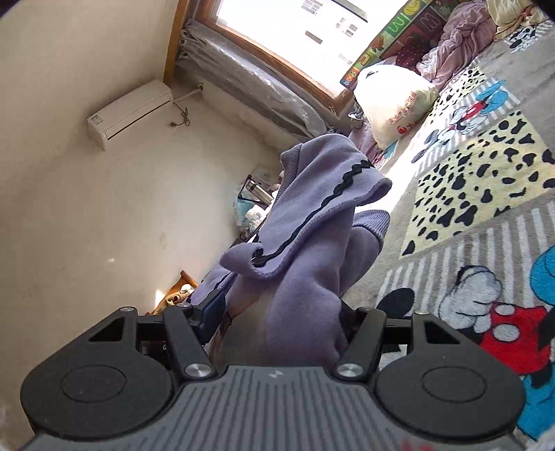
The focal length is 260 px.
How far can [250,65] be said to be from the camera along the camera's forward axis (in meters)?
1.672

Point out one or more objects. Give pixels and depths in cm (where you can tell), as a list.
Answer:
- pink quilt [457, 37]
- blanket [468, 194]: 31.3 cm
- white pillow [395, 100]: 86.9 cm

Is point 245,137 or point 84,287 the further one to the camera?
point 245,137

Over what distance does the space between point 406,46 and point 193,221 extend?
5.989 ft

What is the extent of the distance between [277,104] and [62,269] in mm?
1967

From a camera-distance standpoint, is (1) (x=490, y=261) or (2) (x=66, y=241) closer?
(1) (x=490, y=261)

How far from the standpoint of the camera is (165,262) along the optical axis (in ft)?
5.453

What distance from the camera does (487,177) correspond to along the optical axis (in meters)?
0.287

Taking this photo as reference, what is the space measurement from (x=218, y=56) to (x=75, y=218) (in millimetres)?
1653

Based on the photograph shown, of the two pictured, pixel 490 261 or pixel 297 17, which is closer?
pixel 490 261

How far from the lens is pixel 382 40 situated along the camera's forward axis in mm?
1116

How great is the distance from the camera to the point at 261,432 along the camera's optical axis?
39 millimetres

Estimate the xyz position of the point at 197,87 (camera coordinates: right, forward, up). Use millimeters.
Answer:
(-769, 2189, 1455)

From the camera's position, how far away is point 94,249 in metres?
1.466

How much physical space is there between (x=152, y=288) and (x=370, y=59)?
2041mm

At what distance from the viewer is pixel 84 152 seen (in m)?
1.614

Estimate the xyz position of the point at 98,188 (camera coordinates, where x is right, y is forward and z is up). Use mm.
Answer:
(-1324, 1598, 348)

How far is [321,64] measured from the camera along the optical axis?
5.113ft
